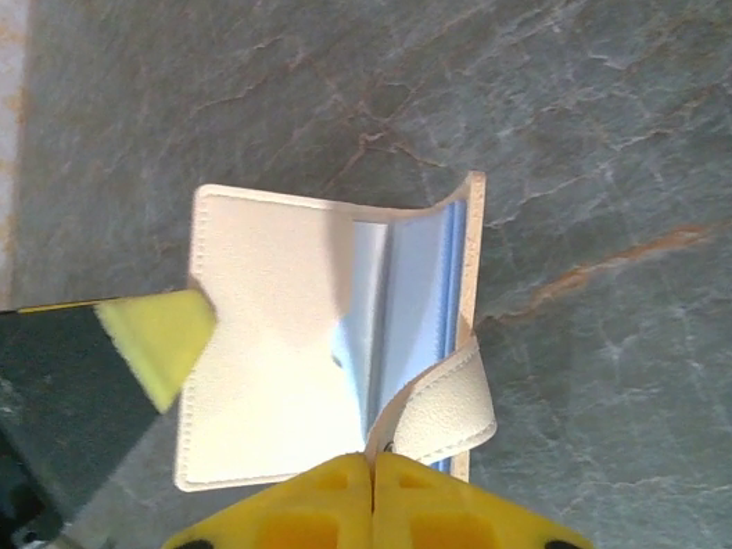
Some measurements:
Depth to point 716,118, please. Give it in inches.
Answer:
5.7
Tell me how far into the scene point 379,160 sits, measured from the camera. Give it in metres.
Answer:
0.225
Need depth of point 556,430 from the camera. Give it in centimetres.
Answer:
16.7
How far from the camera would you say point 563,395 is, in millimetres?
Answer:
167
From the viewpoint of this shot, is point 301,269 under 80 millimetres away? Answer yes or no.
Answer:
No.
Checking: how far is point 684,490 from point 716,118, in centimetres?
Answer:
10.2
